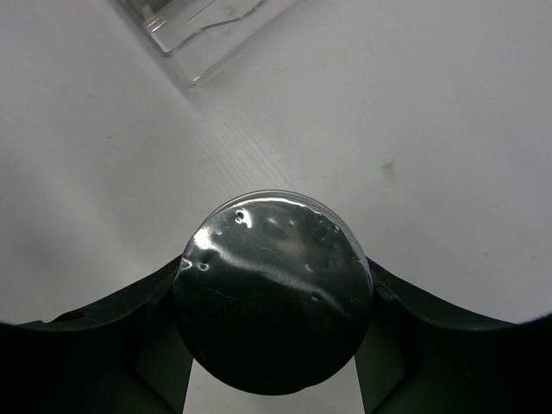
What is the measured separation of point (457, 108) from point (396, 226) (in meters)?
0.119

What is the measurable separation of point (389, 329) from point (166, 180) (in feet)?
0.822

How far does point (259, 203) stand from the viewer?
0.318 ft

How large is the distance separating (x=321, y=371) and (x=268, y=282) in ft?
0.096

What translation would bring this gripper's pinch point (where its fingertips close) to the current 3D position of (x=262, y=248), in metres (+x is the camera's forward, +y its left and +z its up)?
(-0.054, 0.003, 0.009)

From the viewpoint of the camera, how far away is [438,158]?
29.3 centimetres

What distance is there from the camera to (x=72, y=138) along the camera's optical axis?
302mm

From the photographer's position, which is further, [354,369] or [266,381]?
[354,369]

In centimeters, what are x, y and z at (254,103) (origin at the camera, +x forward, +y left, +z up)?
(30.1, 1.7, 9.0)

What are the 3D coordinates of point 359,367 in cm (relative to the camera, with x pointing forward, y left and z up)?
(11.8, -3.0, -5.7)

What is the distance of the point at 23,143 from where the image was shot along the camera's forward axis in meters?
0.303

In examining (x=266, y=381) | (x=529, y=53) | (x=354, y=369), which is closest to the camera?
(x=266, y=381)

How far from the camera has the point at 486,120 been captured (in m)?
0.295

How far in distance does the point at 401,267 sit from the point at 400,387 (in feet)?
0.731

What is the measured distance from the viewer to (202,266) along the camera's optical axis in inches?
3.77

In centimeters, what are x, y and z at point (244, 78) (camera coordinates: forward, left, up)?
(30.4, 2.5, 11.4)

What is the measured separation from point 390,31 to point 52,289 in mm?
376

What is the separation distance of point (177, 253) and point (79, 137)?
0.450ft

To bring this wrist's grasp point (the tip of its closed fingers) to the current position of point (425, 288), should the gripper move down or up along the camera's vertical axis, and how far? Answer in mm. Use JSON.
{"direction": "down", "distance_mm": 49}

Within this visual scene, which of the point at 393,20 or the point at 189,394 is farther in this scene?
the point at 393,20

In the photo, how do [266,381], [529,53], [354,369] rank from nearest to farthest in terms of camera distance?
1. [266,381]
2. [354,369]
3. [529,53]

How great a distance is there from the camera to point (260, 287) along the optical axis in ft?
0.307

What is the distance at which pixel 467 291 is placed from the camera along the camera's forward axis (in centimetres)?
28.2

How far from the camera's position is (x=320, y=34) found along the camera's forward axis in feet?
1.004

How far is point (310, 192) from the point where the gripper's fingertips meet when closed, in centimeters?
15.1

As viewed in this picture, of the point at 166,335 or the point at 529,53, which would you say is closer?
the point at 166,335

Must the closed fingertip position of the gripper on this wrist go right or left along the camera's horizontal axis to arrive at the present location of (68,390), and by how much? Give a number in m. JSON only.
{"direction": "left", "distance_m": 0.035}
